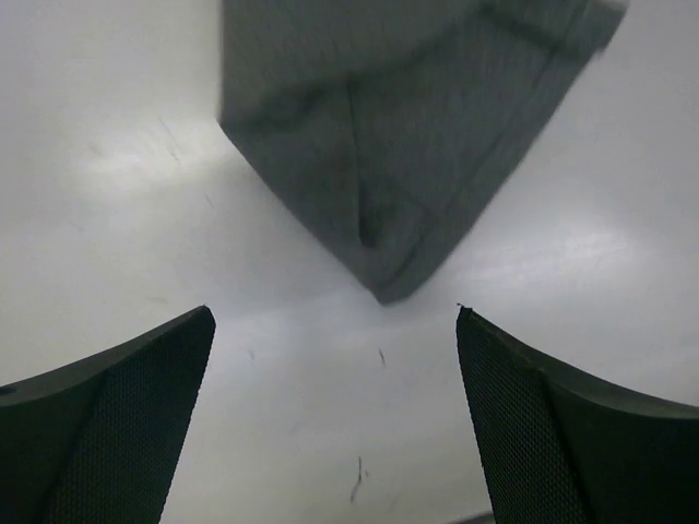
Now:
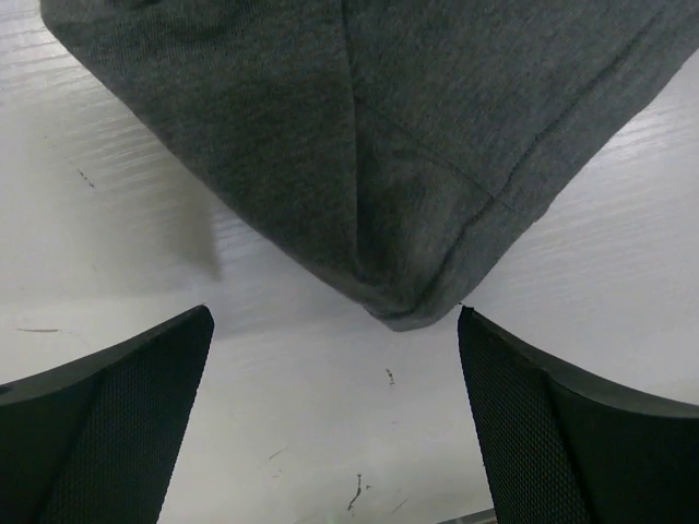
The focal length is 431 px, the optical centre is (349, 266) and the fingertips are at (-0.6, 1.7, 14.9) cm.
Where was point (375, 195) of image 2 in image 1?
[369, 210]
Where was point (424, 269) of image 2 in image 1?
[398, 257]
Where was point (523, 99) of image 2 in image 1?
[450, 164]
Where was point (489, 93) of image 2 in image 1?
[430, 160]
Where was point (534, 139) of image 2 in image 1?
[459, 185]
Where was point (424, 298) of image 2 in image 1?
[398, 275]
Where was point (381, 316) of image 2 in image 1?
[371, 285]
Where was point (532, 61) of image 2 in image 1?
[450, 145]
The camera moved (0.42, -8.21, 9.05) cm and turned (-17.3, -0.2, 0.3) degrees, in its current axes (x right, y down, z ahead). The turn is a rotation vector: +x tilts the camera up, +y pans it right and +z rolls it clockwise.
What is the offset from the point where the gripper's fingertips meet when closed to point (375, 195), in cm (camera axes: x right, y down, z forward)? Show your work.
Same point in image 1: (369, 210)
Lens distortion: small
Corrected for the turn = (369, 210) rotated by (17.3, 0.2, -0.3) degrees = (372, 68)
Shift in y = 68 − 195 = -127 px
Pixels from centre = 68 − 266 = -198 px
Depth = (focal length × move down − pixels from centre × move ahead) ÷ shift = (431 × (-8.21) − (-198) × 9.05) ÷ (-127) = (-3538.51 − (-1791.9)) ÷ (-127) = -1746.61 ÷ (-127) = 13.8 cm
Right of the camera = (x − centre x) × depth ÷ focal length = (375 − 349) × 13.8 ÷ 431 = 0.8 cm
Down from the camera = (y − centre y) × depth ÷ focal length = (195 − 266) × 13.8 ÷ 431 = -2.3 cm
Offset = (right, down, depth) − fingertips = (0.8, -2.3, 13.8) − (-0.6, 1.7, 14.9) = (1.4, -4.0, -1.1) cm
Between the fingers? no
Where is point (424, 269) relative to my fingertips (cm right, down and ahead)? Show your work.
Same point in image 1: (398, 257)
Lens distortion: small
Corrected for the turn = (398, 257) rotated by (17.3, 0.2, -0.3) degrees = (402, 122)
Shift in y = 122 − 269 = -147 px
Pixels from centre = 122 − 266 = -144 px
Depth = (focal length × move down − pixels from centre × move ahead) ÷ shift = (431 × (-8.21) − (-144) × 9.05) ÷ (-147) = (-3538.51 − (-1303.2)) ÷ (-147) = -2235.31 ÷ (-147) = 15.2 cm
Right of the camera = (x − centre x) × depth ÷ focal length = (424 − 349) × 15.2 ÷ 431 = 2.6 cm
Down from the camera = (y − centre y) × depth ÷ focal length = (269 − 266) × 15.2 ÷ 431 = 0.1 cm
Offset = (right, down, depth) − fingertips = (2.6, 0.1, 15.2) − (-0.6, 1.7, 14.9) = (3.2, -1.6, 0.3) cm
Between the fingers? maybe
